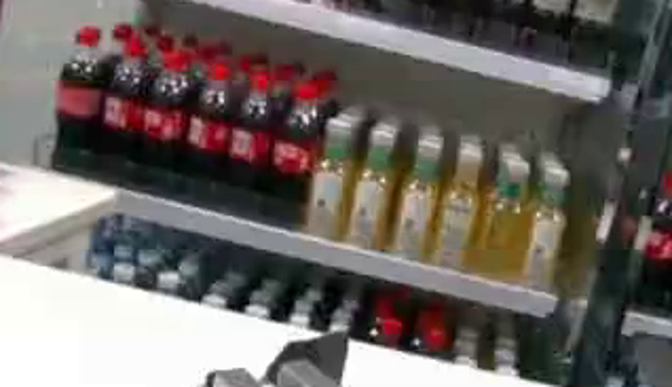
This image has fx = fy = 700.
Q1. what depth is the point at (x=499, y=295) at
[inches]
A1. Depth: 43.6 inches.

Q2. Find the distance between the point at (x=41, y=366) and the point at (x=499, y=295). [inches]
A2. 29.9 inches or so.

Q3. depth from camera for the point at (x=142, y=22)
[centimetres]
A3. Maybe 148.6 centimetres.

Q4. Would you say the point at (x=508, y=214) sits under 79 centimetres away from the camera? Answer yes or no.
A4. No

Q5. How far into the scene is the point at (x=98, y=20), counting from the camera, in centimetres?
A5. It's about 150.3 centimetres away.

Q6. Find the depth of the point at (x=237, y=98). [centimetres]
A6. Depth: 117.9 centimetres.

